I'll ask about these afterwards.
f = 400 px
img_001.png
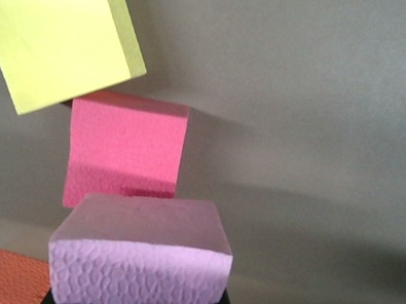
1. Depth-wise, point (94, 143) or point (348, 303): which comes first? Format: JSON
{"value": "point (94, 143)"}
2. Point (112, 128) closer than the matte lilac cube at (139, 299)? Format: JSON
{"value": false}
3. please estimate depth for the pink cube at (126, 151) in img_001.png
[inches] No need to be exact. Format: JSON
{"value_in": 8}
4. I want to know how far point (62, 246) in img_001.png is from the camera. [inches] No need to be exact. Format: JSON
{"value_in": 5}
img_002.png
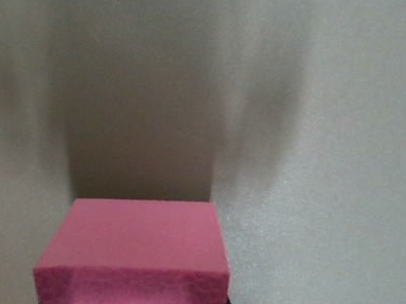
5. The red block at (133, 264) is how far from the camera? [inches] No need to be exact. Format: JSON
{"value_in": 5}
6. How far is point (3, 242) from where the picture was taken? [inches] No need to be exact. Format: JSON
{"value_in": 8}
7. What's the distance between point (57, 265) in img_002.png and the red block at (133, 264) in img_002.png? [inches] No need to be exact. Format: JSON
{"value_in": 1}
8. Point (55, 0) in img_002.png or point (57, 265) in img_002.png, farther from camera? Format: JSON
{"value": "point (55, 0) in img_002.png"}
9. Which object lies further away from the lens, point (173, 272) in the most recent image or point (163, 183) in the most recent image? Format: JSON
{"value": "point (163, 183) in the most recent image"}
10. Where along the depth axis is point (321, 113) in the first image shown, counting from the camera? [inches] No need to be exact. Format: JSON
{"value_in": 10}
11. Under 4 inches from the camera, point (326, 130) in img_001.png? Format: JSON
{"value": false}
